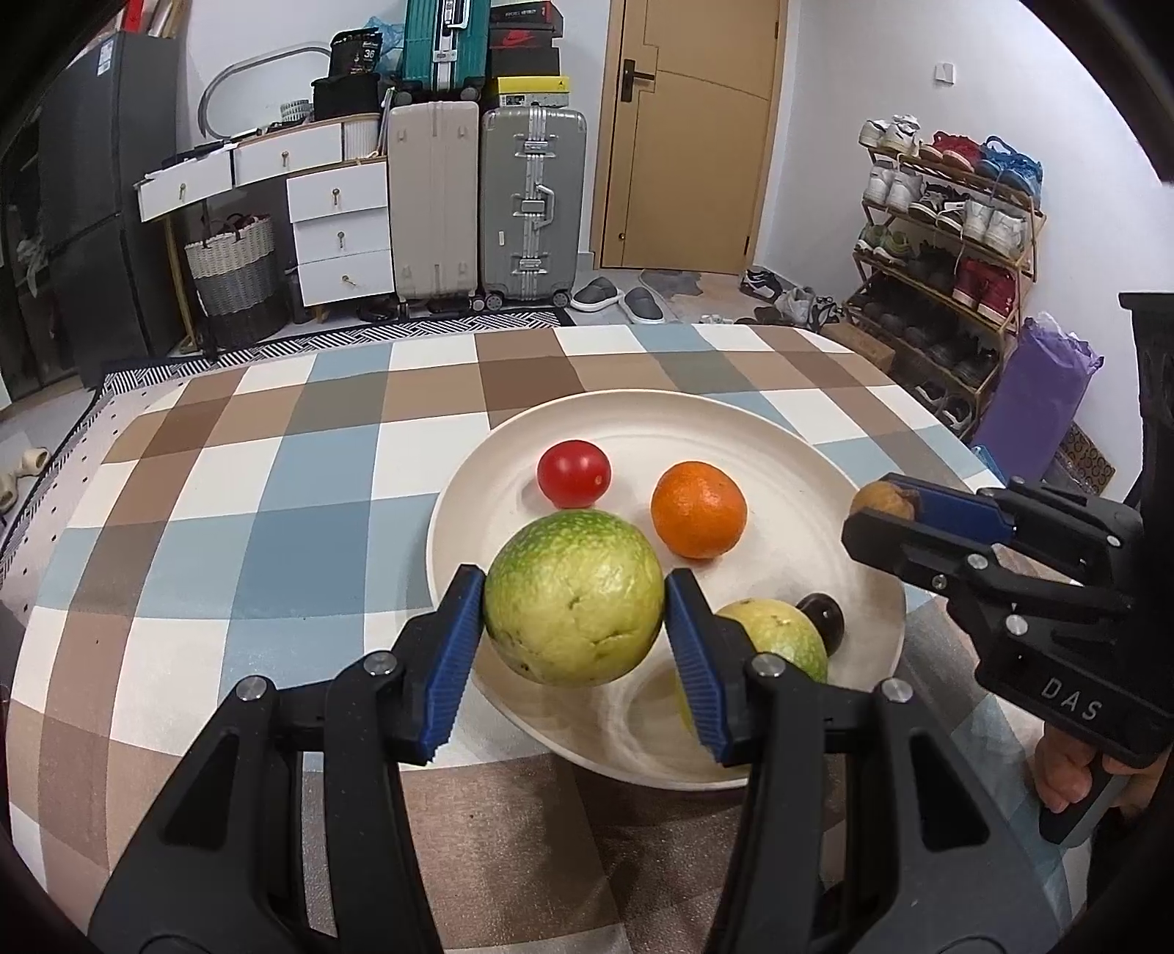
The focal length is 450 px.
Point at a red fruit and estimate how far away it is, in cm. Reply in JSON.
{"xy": [572, 472], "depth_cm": 18.9}
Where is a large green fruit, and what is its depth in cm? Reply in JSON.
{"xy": [577, 584], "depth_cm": 10.0}
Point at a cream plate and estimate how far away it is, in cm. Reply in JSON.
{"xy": [621, 730], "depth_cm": 12.8}
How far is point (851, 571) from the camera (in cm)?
17.6
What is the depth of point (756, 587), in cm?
17.7
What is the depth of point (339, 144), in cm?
101.7
